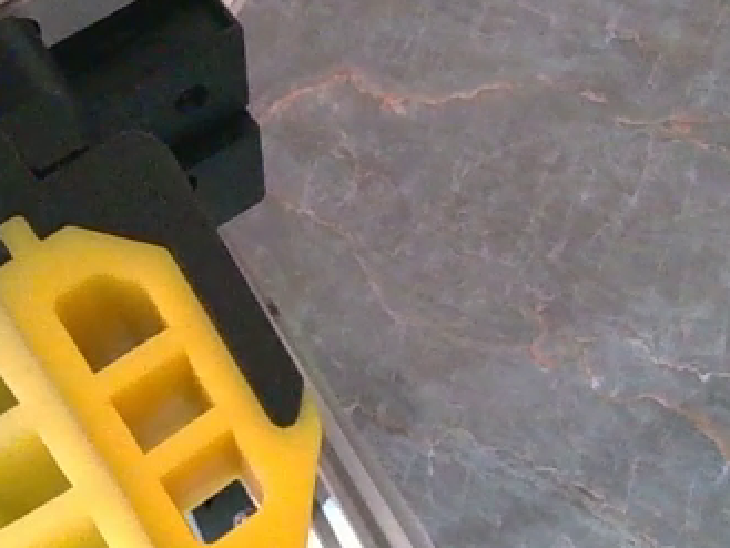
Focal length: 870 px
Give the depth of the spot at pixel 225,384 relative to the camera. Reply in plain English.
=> Close to 0.098 m.
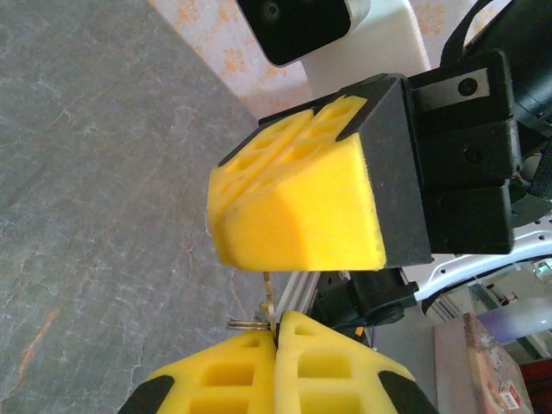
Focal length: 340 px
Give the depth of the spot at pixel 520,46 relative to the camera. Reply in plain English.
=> Close to 0.156 m.
